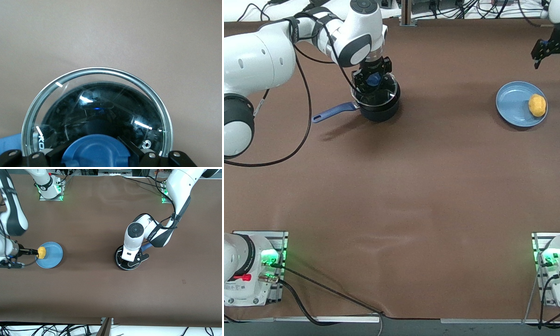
Depth ordering question: the blue knob located at x=95, y=154 in front of the surface at x=72, y=133 relative to the camera?
Answer:
Yes.
Not the pixel distance, the real one: how far is the surface at x=113, y=131 from the blue knob located at x=95, y=154 (cm)? Digits only.
Answer:
4.8
which is nearer, the surface at x=75, y=80 or the surface at x=169, y=159
Answer:
surface at x=169, y=159
What depth would a depth sensor at the camera report for the surface at x=113, y=131 (cm)? Digits only.
Answer:
16.2
distance from camera to the surface at x=84, y=150 (cm)? Digits only.
Answer:
11.7
i need the depth for the surface at x=58, y=61
(Unit: cm) Digits only.
Answer:
26.0
